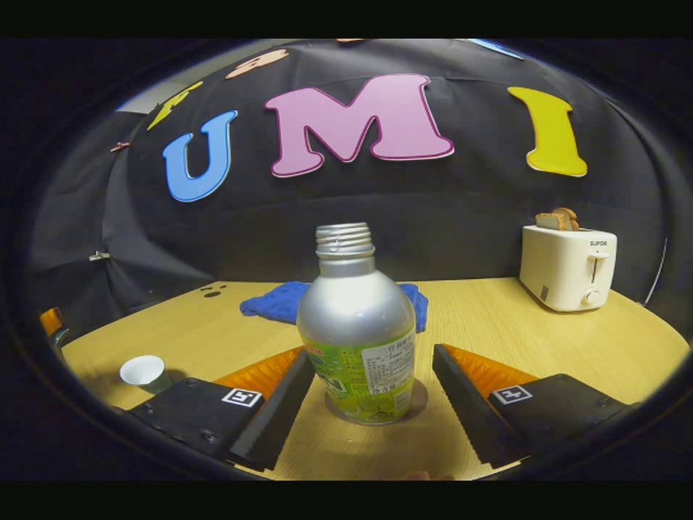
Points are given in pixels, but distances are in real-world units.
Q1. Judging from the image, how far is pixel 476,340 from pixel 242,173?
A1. Approximately 63.8 centimeters

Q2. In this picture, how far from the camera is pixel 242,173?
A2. Approximately 54.1 centimeters

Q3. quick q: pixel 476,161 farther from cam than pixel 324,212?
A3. No

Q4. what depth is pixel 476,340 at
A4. Approximately 23.8 centimeters

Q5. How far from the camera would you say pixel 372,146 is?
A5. Approximately 44.2 centimeters

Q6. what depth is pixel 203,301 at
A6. Approximately 54.3 centimeters

